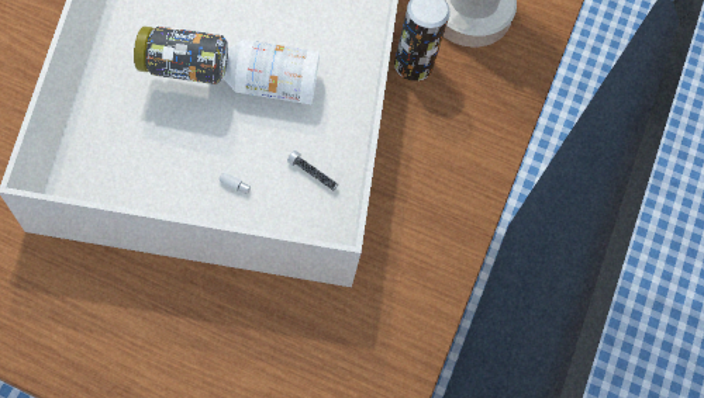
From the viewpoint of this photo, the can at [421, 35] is 1087 mm away.
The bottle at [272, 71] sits 1100 mm from the camera.
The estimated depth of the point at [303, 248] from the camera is 969 mm.
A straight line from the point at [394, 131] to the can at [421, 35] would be 136 mm long.
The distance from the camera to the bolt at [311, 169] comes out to 1106 mm.
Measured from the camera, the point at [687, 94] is 2296 mm away.
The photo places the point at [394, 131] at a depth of 1157 mm.
